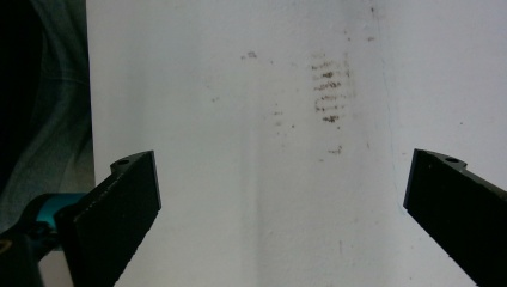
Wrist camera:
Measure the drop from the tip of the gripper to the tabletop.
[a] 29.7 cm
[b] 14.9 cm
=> b
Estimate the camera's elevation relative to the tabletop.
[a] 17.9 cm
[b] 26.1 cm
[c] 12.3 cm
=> b
